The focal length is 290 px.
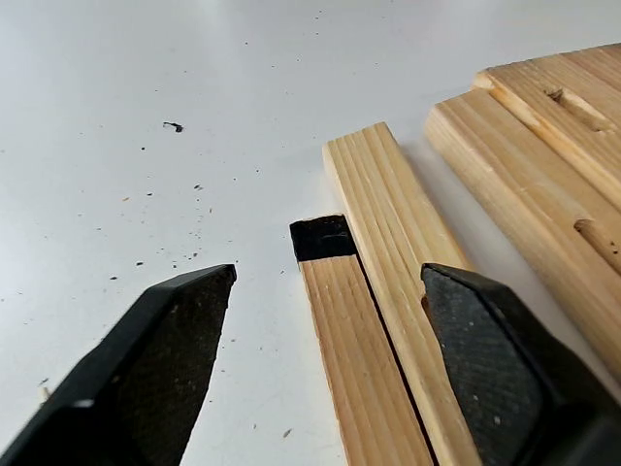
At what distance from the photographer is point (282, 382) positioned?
10.7cm

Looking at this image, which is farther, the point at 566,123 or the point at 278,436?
the point at 566,123

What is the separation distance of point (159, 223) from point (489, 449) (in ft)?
0.504

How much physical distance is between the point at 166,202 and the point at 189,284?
100 millimetres

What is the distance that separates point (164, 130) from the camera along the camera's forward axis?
0.185 metres

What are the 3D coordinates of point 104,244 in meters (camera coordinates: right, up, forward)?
(-0.103, 0.004, 0.140)

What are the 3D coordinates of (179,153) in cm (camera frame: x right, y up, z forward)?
(-8.4, 5.8, 17.3)

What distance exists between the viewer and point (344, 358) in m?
0.105

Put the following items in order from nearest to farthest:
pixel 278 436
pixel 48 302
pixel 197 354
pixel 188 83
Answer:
pixel 197 354 < pixel 278 436 < pixel 48 302 < pixel 188 83

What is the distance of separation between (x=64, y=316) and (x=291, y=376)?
97 mm

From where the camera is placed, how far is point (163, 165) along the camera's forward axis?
0.552 ft

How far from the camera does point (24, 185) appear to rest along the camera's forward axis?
16.2cm

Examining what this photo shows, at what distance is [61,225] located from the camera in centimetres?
14.7

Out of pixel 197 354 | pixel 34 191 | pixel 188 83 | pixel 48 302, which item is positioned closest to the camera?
pixel 197 354

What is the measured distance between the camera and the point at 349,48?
234 millimetres

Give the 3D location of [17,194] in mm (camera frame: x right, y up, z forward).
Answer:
(-165, 31, 158)

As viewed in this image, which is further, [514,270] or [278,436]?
[514,270]

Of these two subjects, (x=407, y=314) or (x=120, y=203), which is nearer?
(x=407, y=314)

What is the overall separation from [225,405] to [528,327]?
9.5cm

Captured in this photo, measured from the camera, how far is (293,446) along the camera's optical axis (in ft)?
0.316

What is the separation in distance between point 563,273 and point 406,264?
0.188 feet

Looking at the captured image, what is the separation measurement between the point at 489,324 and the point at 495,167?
99mm

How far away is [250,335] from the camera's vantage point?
0.380 feet
